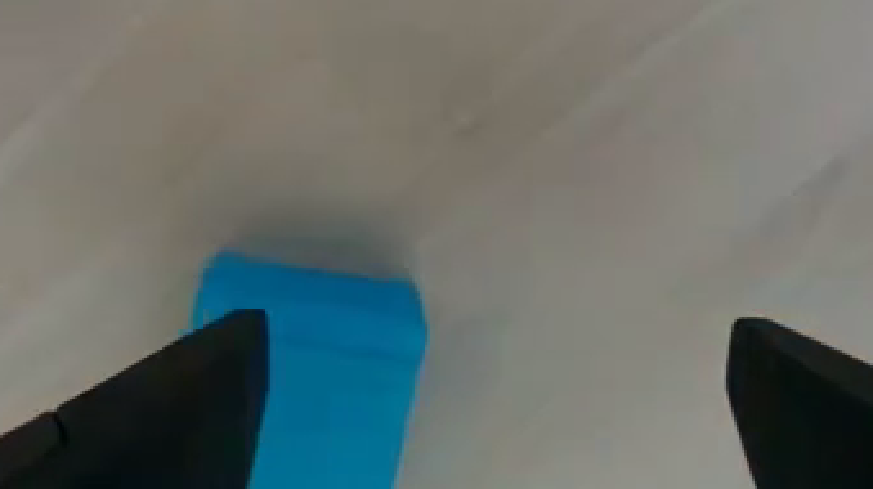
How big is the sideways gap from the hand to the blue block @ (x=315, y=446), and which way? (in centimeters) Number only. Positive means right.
-2.5
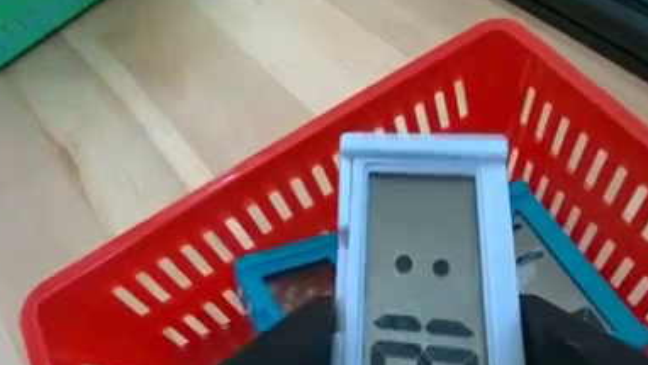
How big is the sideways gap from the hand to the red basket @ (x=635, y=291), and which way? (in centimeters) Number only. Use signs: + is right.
6.2
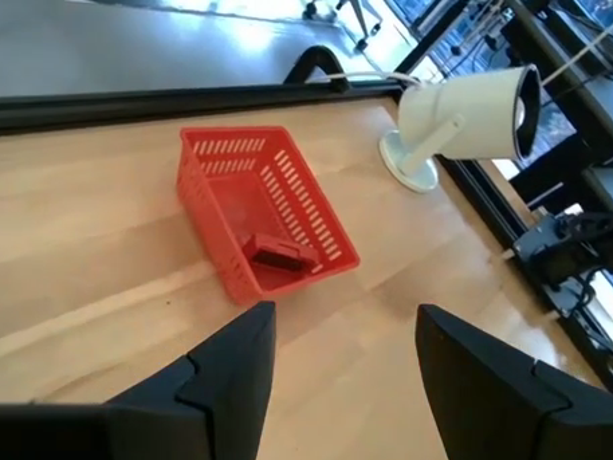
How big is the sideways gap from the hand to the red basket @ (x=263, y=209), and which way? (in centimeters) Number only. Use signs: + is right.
-5.1
